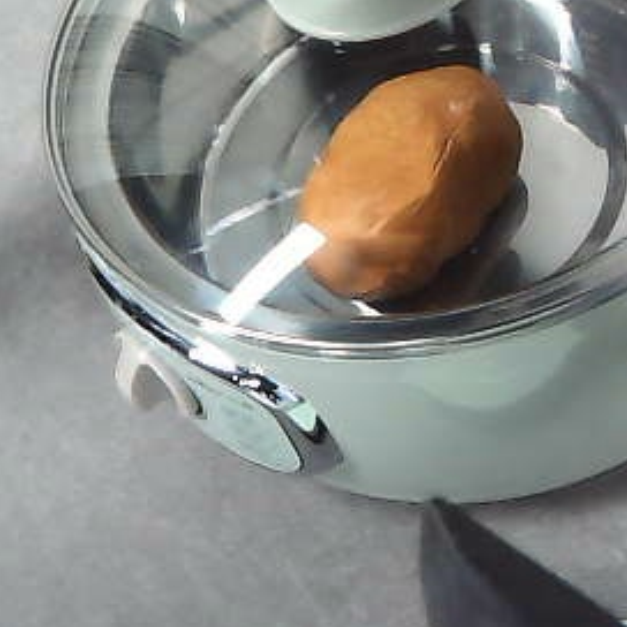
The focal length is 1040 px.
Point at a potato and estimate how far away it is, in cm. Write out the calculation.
Pixel: (409, 176)
Endpoints: (331, 290), (480, 74)
Size in the image = √((480 − 331)² + (290 − 74)²) = 262 px
Actual size ≈ 9.0 cm
Depth = focal length × actual size ÷ size in the image = 1040 × 9.0 ÷ 262 = 35.7 cm
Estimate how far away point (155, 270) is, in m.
0.321
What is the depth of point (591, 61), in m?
0.398
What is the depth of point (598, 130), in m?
0.397
